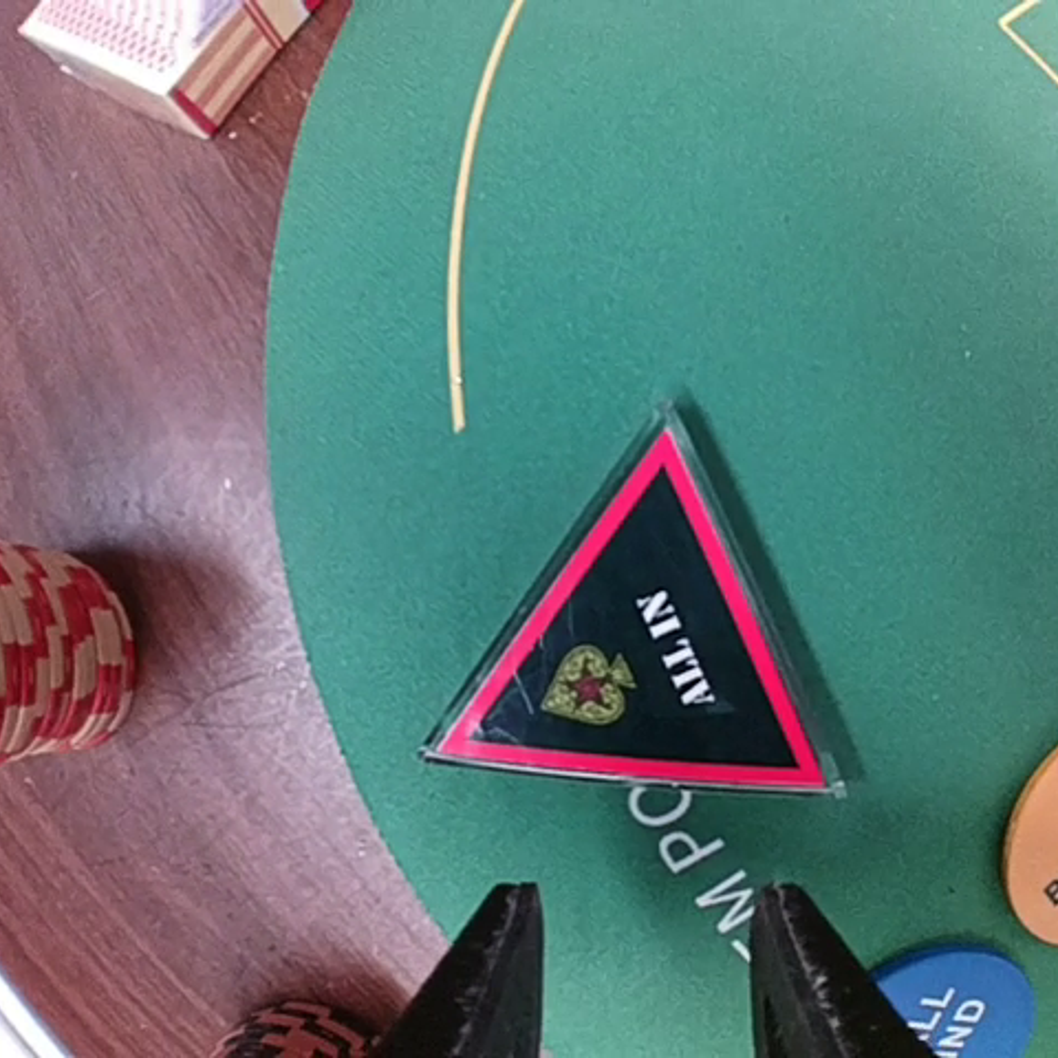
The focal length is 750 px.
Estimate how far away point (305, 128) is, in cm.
12.3
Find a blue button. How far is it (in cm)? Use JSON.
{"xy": [964, 997], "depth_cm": 11.7}
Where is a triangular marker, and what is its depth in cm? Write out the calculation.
Location: (635, 671)
Edges: (626, 781), (652, 431)
Apparent span = √((652 − 626)² + (781 − 431)²) = 351 px
Real span ≈ 5.3 cm
Distance from the camera = focal length × real span / apparent span = 750 × 5.3 / 351 = 11.3 cm
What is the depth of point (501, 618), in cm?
12.1
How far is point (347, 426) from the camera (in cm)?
12.2
